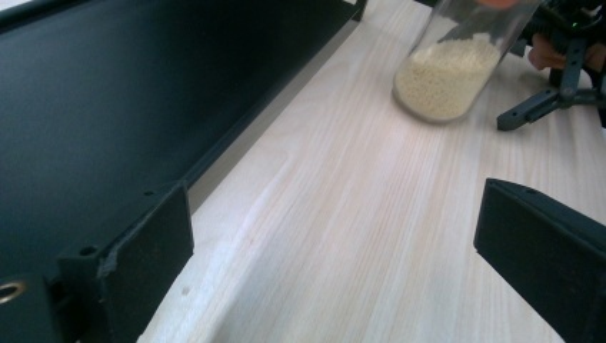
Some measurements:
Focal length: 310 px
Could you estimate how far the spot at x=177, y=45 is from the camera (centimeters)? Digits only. 25.0
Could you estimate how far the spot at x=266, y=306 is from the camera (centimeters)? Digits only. 14.6
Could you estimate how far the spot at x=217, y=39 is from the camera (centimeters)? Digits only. 26.4
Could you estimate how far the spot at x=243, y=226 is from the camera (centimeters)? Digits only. 17.1
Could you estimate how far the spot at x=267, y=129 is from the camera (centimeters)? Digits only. 22.1
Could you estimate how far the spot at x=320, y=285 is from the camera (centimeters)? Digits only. 15.6
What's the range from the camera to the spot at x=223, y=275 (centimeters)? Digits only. 15.4
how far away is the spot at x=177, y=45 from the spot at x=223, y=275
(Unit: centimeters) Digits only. 19.1
